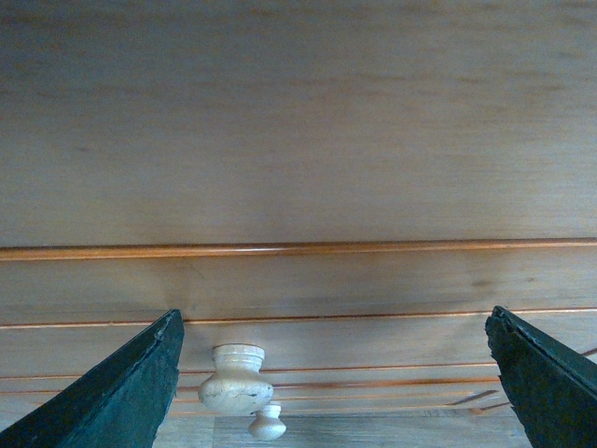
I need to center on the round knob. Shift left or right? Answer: left
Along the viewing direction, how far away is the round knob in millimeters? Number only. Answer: 114
